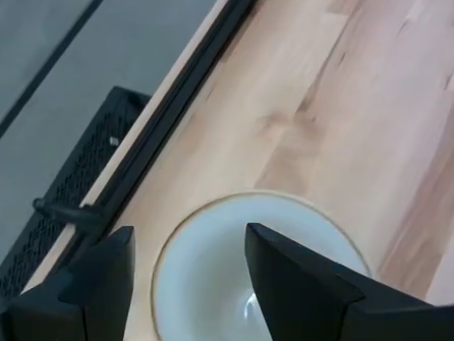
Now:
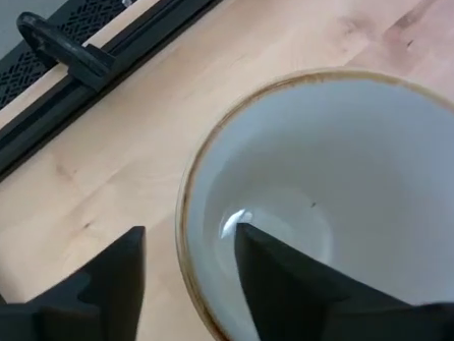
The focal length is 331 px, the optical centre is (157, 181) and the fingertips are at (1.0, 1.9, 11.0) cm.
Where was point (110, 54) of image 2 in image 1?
[101, 206]
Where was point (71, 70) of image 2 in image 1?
[78, 227]
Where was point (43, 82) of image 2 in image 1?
[61, 240]
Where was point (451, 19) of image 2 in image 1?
[335, 93]
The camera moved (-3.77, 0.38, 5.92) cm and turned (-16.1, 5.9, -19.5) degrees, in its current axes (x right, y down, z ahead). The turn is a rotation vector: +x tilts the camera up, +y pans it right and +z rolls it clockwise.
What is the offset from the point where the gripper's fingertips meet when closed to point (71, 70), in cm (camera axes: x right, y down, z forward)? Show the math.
In image 1: (78, 227)
Lens distortion: small
Corrected for the turn = (78, 227) rotated by (16.1, -5.9, 19.5) degrees = (45, 99)
Parallax in y = 99 - 70 = 29 px
Pixels from centre = 99 - 181 = -82 px
Depth = (focal length * move down - pixels from centre * move ahead) / parallax = (331 * 0.38 - (-82) * 5.92) / 29 = (125.78 - (-485.44)) / 29 = 611.22 / 29 = 21.1 cm
Right of the camera = (x - centre x) * depth / focal length = (71 - 157) * 21.1 / 331 = -5.5 cm
Down from the camera = (y - centre y) * depth / focal length = (70 - 181) * 21.1 / 331 = -7.1 cm
From the fingertips = (right, down, depth) - fingertips = (-5.5, -7.1, 21.1) - (1.0, 1.9, 11.0) = (-6.5, -9.0, 10.1) cm
Between the fingers? no
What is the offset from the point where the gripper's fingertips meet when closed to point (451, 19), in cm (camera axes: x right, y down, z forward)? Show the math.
In image 1: (335, 93)
Lens distortion: small
Corrected for the turn = (335, 93) rotated by (16.1, -5.9, 19.5) degrees = (343, 58)
Parallax in x = 343 - 451 = -108 px
Pixels from centre = 343 - 157 = 186 px
Depth = (focal length * move right - pixels from centre * move ahead) / parallax = (331 * (-3.77) - 186 * 5.92) / (-108) = (-1247.87 - 1101.12) / (-108) = -2348.99 / (-108) = 21.7 cm
Right of the camera ~ 19.5 cm
Down from the camera ~ -10.8 cm
From the fingertips = (right, down, depth) - fingertips = (19.5, -10.8, 21.7) - (1.0, 1.9, 11.0) = (18.5, -12.7, 10.7) cm
Between the fingers? no
